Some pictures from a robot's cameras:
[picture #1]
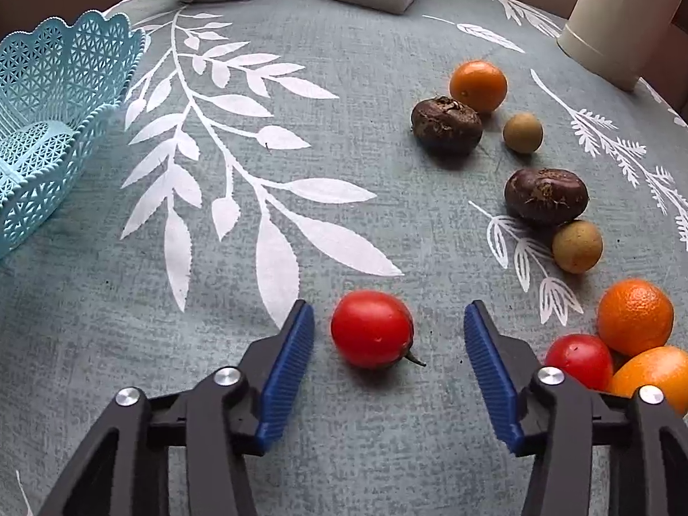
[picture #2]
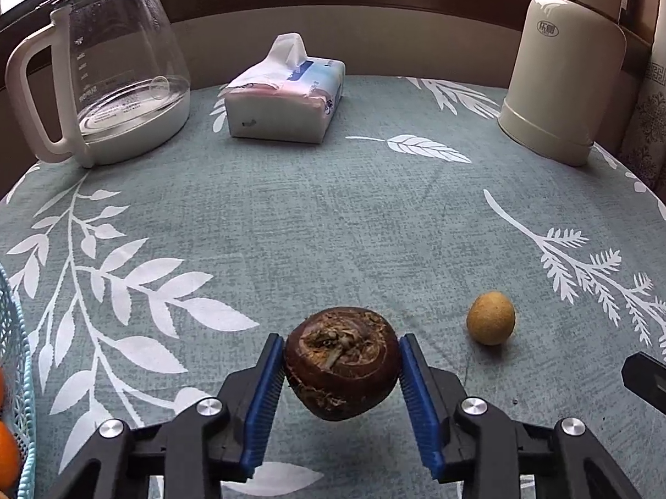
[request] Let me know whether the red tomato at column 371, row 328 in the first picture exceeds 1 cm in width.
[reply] yes
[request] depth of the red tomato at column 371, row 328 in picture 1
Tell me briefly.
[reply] The depth is 10.5 cm.
